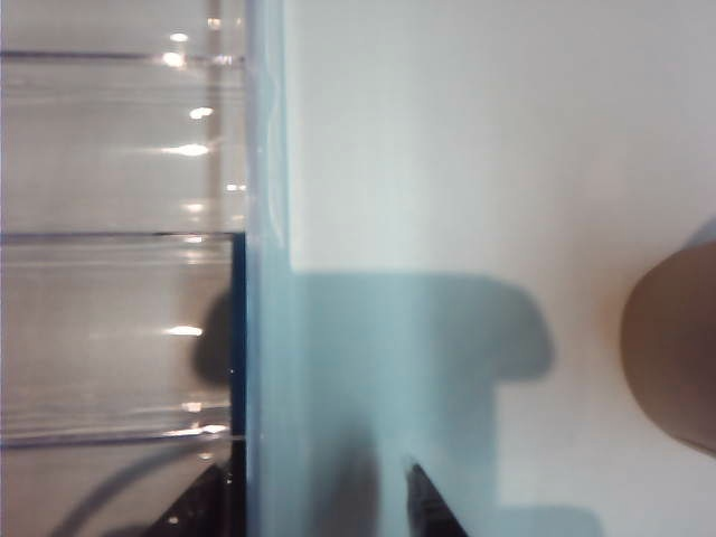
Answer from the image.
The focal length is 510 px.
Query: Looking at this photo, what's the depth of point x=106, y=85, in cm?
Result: 12.4 cm.
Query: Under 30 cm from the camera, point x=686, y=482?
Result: Yep.
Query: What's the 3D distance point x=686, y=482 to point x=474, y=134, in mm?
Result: 103 mm.
